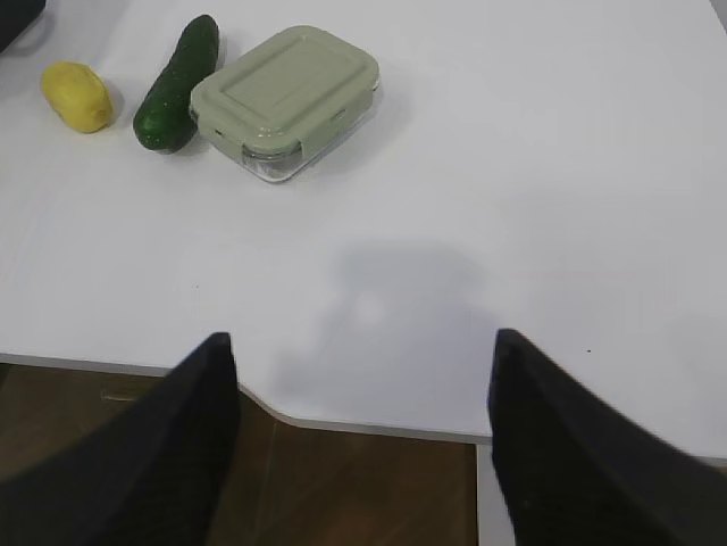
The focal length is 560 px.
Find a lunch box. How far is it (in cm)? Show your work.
Location: (286, 96)
Endpoints: (217, 148), (363, 51)
Size in pixels = √((363 - 217)² + (148 - 51)²) = 175 px
True size ≈ 14.1 cm
Depth = focal length × true size / size in pixels = 560 × 14.1 / 175 = 45.1 cm
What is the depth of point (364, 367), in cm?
36.1
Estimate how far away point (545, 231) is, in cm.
42.8
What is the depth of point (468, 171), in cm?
46.2
